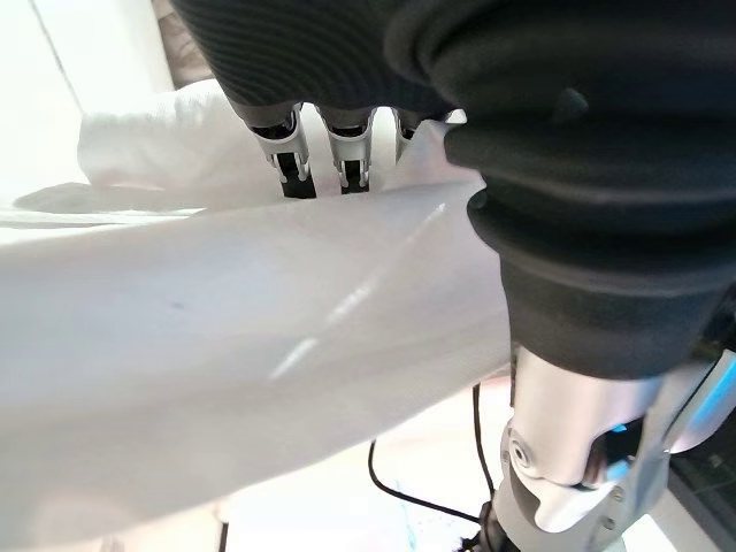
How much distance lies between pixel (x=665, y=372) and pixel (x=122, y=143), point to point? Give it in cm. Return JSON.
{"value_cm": 16.5}
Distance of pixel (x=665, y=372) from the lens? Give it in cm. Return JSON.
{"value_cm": 6.7}
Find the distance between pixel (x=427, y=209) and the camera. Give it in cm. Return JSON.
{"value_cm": 10.6}
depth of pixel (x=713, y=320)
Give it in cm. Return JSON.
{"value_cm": 10.5}
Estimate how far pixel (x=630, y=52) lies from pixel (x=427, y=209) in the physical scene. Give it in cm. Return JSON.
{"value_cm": 6.9}
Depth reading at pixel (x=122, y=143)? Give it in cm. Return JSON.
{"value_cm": 12.2}
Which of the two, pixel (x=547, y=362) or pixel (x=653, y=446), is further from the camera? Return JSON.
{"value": "pixel (x=653, y=446)"}
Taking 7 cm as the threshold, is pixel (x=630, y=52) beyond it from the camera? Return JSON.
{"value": false}
